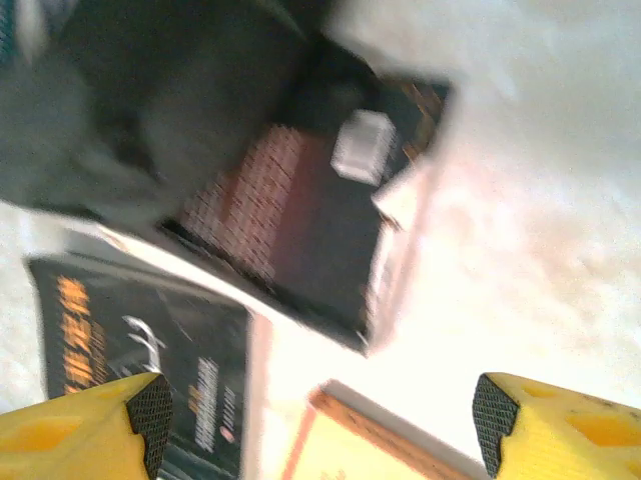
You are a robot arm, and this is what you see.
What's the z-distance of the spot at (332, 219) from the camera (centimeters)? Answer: 20.4 cm
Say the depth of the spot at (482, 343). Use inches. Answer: 7.5 in
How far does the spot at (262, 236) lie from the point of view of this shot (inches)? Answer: 8.7 in
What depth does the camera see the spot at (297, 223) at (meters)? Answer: 0.213 m
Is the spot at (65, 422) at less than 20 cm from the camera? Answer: Yes
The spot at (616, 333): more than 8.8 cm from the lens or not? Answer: Yes
